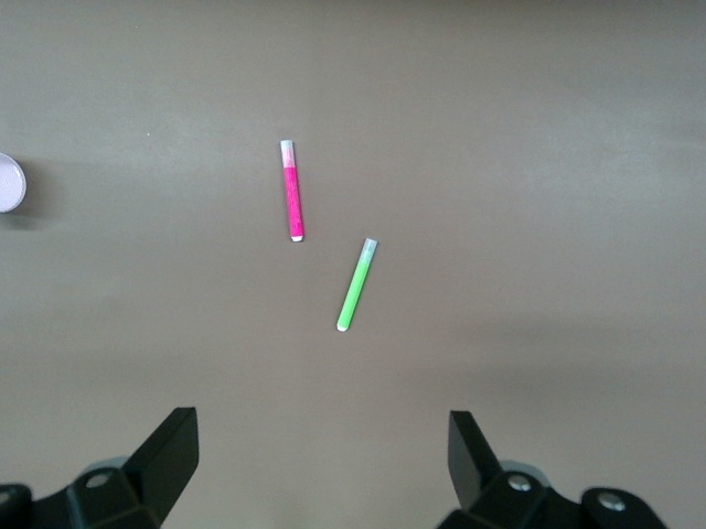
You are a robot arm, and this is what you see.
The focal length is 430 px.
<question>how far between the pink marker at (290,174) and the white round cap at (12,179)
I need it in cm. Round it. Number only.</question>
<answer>36</answer>
